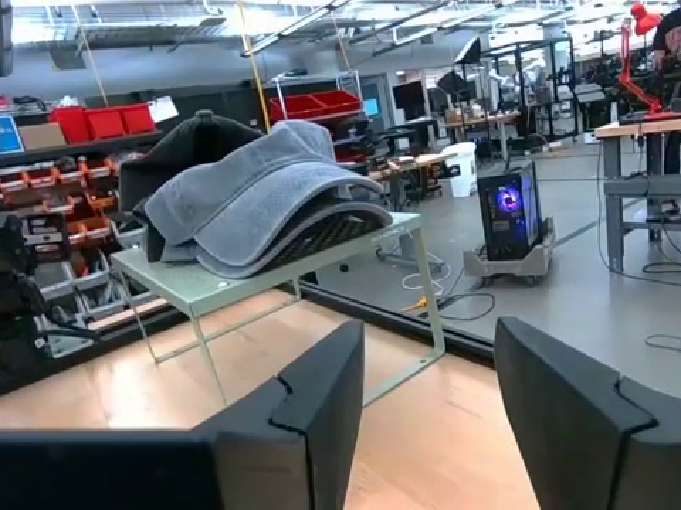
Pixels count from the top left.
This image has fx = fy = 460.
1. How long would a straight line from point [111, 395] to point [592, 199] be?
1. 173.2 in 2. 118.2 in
1
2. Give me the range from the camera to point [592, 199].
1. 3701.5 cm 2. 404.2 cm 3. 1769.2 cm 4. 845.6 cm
2
